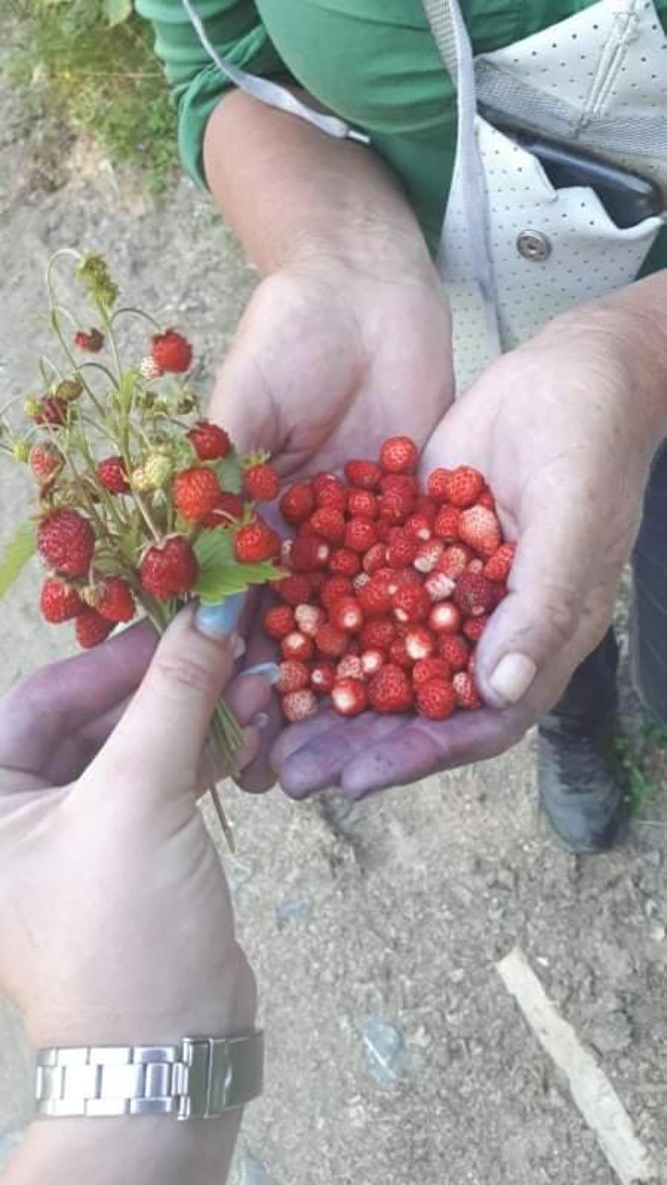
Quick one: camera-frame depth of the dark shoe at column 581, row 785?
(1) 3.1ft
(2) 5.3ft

2

